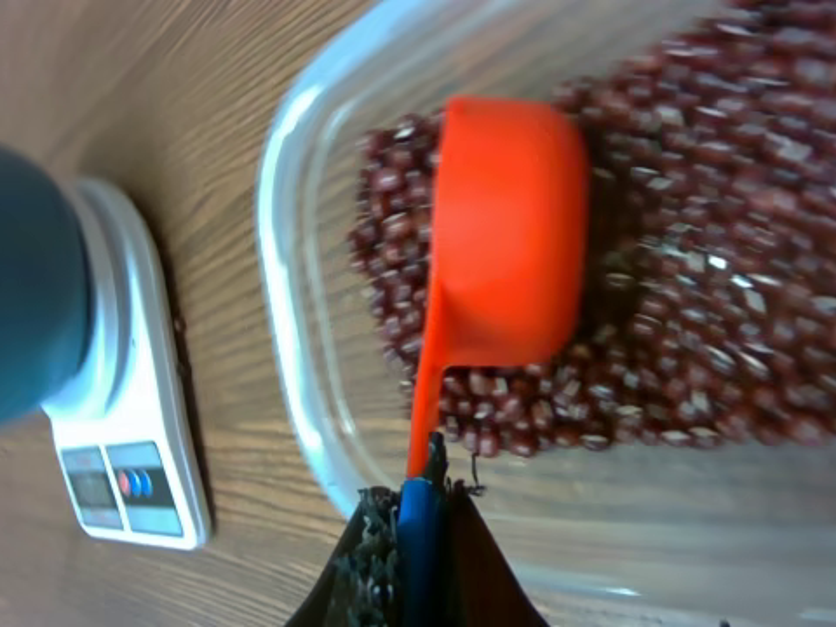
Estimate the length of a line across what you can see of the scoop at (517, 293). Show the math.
Physical span ≈ 3.3 cm
Opposite edges: (428, 285), (579, 300)
Apparent span = √((579 − 428)² + (300 − 285)²) = 152 px
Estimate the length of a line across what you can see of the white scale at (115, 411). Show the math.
Physical span ≈ 20.8 cm
Opposite edges: (73, 187), (141, 543)
Apparent span = √((141 − 73)² + (543 − 187)²) = 362 px
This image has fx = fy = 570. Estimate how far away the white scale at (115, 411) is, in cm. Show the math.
Depth = focal length × physical span / apparent span = 570 × 20.8 / 362 = 32.8 cm
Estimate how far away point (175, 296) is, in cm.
31.7
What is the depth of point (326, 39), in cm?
22.9
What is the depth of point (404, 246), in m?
0.140
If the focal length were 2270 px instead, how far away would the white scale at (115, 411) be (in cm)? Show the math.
Depth = focal length × physical span / apparent span = 2270 × 20.8 / 362 = 130.4 cm
